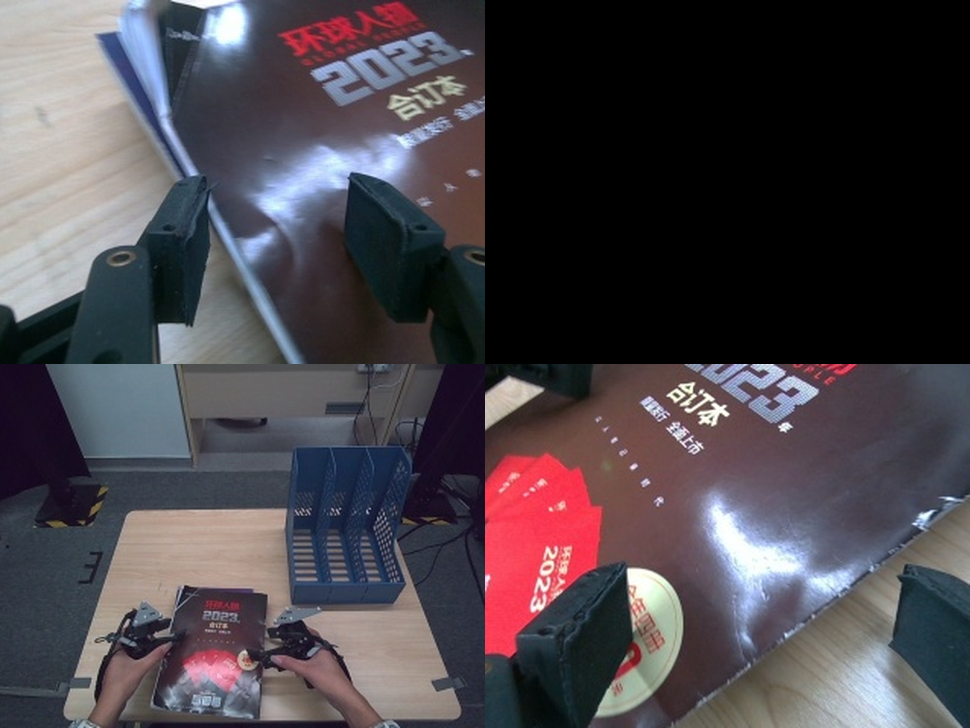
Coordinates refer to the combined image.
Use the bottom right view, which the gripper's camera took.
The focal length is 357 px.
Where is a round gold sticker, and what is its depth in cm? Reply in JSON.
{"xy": [651, 638], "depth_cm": 9.3}
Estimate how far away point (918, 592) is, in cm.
8.1
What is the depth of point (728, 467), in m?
0.132
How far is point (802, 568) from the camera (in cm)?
8.9
